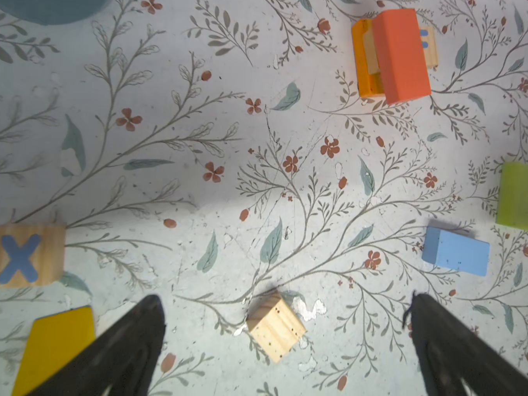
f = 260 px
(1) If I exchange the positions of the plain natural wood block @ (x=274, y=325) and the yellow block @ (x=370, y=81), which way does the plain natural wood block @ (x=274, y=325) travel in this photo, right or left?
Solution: right
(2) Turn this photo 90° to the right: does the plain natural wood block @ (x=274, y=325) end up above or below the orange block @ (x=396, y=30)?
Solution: above
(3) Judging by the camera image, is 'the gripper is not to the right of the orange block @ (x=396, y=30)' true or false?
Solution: true
